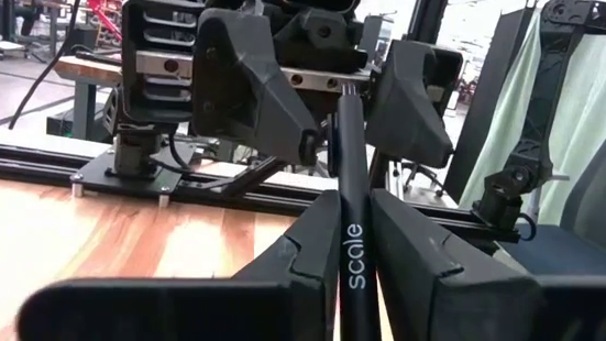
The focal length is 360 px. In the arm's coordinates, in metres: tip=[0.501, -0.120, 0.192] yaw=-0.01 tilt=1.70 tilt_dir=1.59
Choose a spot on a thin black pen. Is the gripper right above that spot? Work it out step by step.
Thin black pen: pixel (351, 242)
Going straight down, the gripper lands at: (359, 207)
Error right in the picture ~ -0.004 m
Error up in the picture ~ -0.019 m
Picture right, in the arm's axes = (cos(yaw), sin(yaw)) = (cos(-0.01), sin(-0.01)) = (1.000, -0.010)
Picture up, in the arm's axes = (-sin(yaw), cos(yaw)) = (0.010, 1.000)
Move = error right * picture right + error up * picture up = -0.004 * (1.000, -0.010) + (-0.019) * (0.010, 1.000) = (-0.004, -0.019) m
New position = tip + move = (0.501, -0.120) + (-0.004, -0.019) = (0.497, -0.139) m
Distance to move = sqrt((-0.004)**2 + (-0.019)**2) = 0.019 m
Lined up (within 0.02 m)? 0.019 < 0.02, so yes
